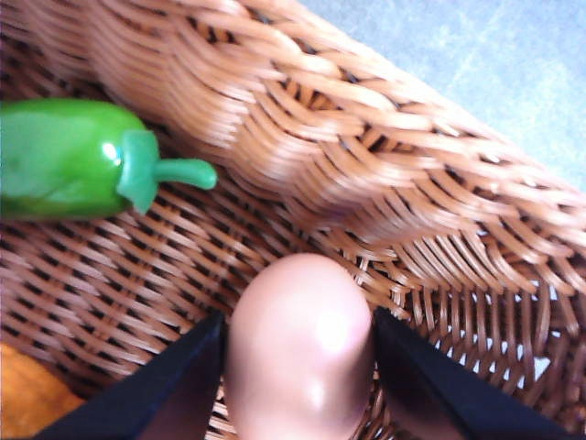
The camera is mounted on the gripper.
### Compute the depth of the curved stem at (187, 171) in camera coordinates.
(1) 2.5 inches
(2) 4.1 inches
(2) 4.1 inches

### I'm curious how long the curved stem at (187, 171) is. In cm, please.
1.6 centimeters.

